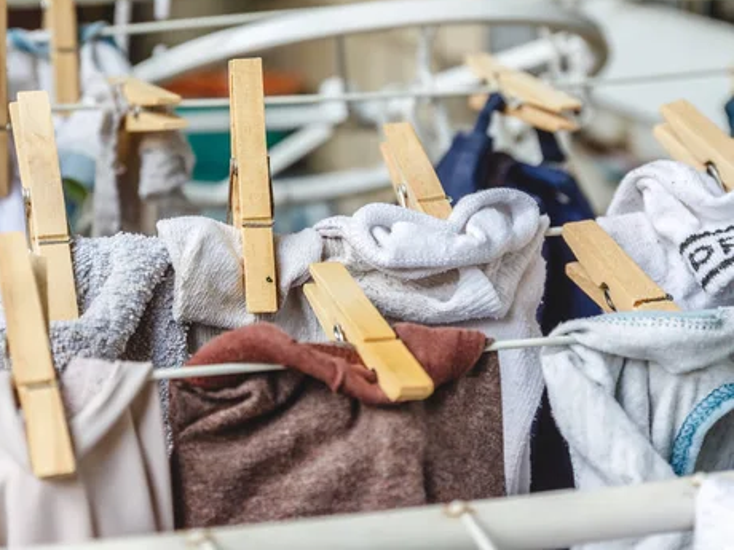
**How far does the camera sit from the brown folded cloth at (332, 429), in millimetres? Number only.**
418

